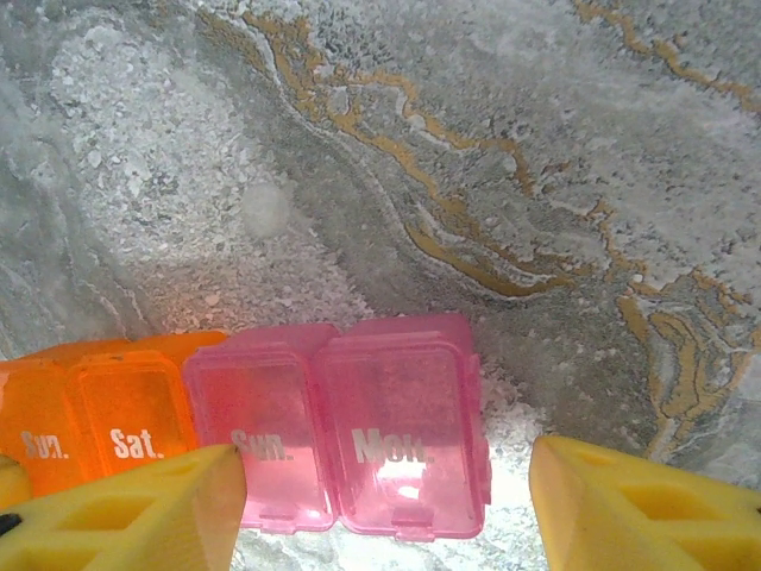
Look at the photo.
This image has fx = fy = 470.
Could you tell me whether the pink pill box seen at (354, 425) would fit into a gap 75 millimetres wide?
Yes
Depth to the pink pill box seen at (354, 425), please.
About 86 millimetres
